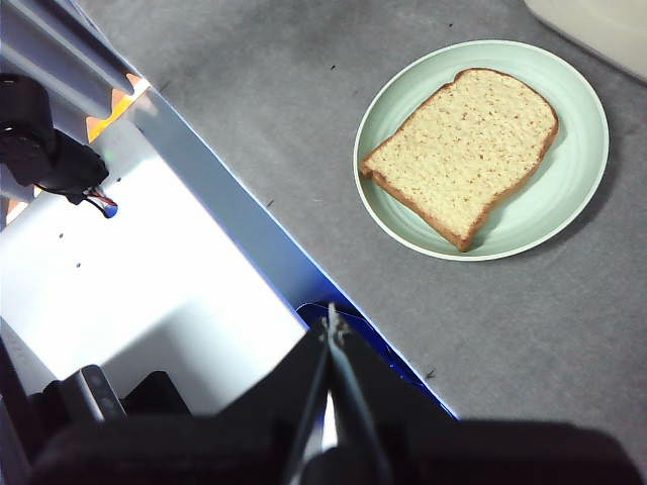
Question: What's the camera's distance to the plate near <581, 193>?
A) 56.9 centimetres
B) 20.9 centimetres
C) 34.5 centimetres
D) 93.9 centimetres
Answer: C)

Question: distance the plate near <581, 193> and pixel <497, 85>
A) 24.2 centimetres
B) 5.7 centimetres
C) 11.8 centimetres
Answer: C)

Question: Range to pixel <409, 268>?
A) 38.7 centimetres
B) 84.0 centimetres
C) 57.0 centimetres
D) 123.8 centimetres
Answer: A)

